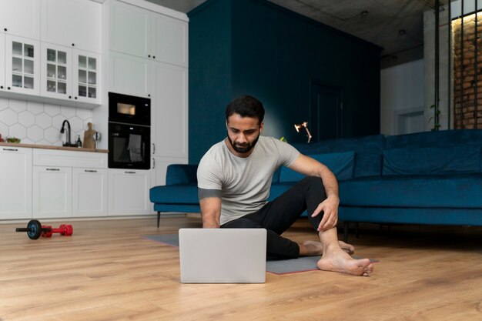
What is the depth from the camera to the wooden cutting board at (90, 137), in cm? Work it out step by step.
Opposite edges: (90, 122), (89, 149)
True size across the view ≈ 34.5 cm
Apparent size = √((90 − 89)² + (149 − 122)²) = 27 px
Focal length ≈ 440 px
Depth = focal length × true size / apparent size = 440 × 34.5 / 27 = 562.2 cm
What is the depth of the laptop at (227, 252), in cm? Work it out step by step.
Opposite edges: (179, 255), (266, 255)
True size across the view ≈ 31.8 cm
Apparent size = 266 − 179 = 87 px
Depth = focal length × true size / apparent size = 440 × 31.8 / 87 = 160.8 cm
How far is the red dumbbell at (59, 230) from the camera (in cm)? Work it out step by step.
Opposite edges: (42, 231), (73, 229)
True size across the view ≈ 23.9 cm
Apparent size = √((73 − 42)² + (231 − 229)²) = 31 px
Depth = focal length × true size / apparent size = 440 × 23.9 / 31 = 339.2 cm
